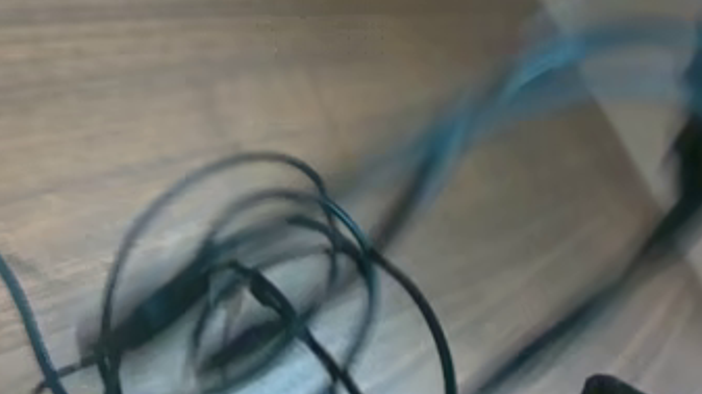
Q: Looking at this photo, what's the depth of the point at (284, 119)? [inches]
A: 18.7
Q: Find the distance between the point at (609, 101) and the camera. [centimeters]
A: 86.7
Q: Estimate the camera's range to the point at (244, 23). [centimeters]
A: 48.5
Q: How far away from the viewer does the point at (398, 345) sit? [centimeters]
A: 46.8
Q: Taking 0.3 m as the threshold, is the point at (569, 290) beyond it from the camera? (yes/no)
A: Yes.
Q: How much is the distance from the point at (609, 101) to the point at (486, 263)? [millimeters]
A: 396
